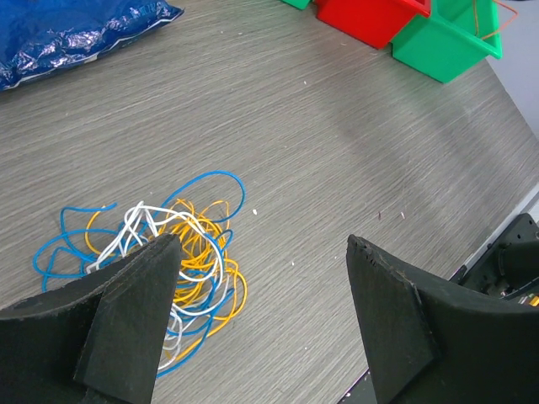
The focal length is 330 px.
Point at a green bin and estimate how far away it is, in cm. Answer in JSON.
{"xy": [440, 45], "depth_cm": 42.4}
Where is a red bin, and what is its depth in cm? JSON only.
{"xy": [373, 21], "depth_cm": 40.8}
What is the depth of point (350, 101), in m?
0.407
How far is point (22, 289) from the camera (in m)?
0.234
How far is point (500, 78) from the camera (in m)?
0.562
